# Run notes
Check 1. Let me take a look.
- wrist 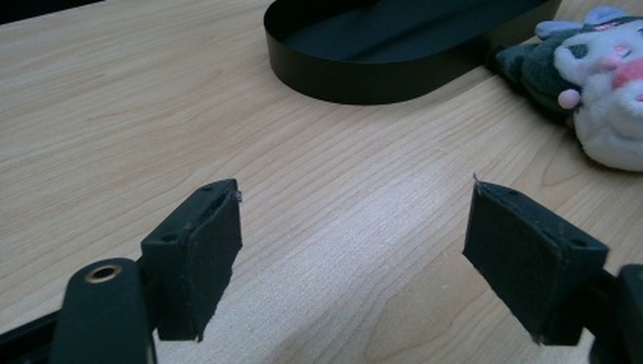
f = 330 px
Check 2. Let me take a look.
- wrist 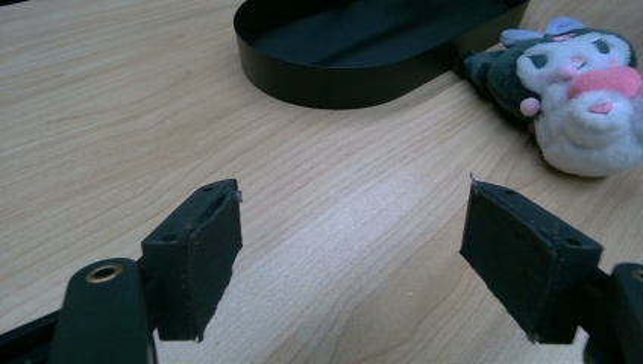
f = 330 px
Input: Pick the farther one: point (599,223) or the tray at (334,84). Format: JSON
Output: {"value": "tray at (334,84)"}
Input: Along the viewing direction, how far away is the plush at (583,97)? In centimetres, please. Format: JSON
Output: {"value_cm": 15.6}
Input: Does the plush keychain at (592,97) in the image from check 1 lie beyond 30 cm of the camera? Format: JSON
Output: {"value": false}
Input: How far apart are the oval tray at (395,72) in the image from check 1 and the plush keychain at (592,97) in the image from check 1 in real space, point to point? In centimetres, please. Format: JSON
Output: {"value_cm": 10.4}
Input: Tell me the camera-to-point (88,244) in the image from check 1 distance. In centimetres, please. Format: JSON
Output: {"value_cm": 15.4}
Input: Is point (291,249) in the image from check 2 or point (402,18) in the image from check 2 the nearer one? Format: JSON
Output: {"value": "point (291,249) in the image from check 2"}
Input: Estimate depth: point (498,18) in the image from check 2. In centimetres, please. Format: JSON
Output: {"value_cm": 26.4}
